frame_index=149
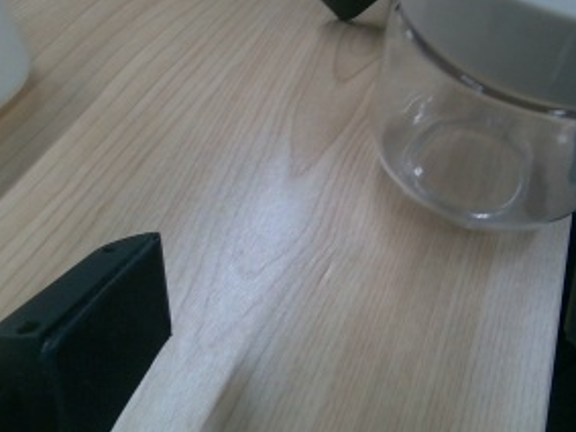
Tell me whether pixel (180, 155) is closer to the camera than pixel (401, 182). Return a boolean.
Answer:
false
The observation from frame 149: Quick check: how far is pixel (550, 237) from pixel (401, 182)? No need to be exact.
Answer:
about 2 in
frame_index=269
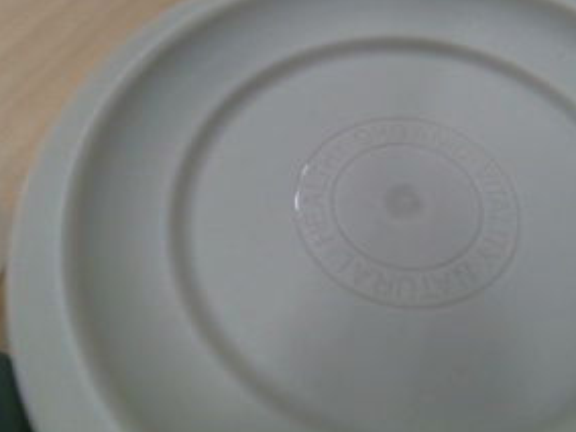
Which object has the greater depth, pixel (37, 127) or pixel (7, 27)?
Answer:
pixel (7, 27)
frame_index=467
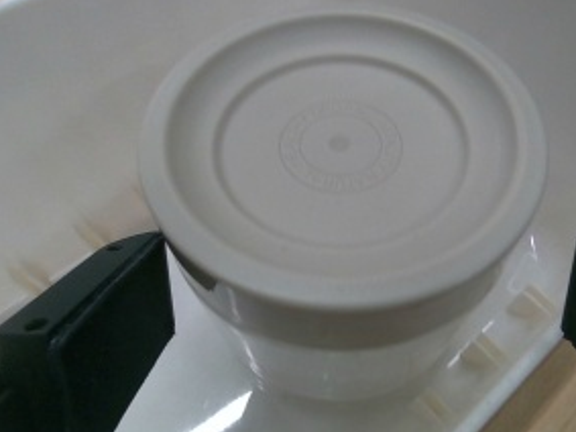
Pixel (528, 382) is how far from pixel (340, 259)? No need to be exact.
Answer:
about 4 in
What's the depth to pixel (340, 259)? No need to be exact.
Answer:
about 3 in
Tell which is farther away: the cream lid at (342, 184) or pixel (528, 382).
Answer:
pixel (528, 382)
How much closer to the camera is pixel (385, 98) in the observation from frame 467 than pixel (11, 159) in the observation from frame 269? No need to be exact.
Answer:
4 in
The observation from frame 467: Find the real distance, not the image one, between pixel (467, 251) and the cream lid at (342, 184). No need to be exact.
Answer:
about 1 in
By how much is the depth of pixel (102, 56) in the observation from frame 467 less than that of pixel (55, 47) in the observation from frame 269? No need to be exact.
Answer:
4 in
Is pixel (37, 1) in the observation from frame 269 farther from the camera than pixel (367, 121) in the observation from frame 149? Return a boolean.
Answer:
true
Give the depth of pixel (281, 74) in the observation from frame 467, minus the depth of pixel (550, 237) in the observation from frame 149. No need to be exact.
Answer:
-2 in
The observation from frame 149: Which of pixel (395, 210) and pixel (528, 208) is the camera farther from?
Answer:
pixel (395, 210)
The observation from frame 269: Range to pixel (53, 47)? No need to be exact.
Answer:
about 10 in
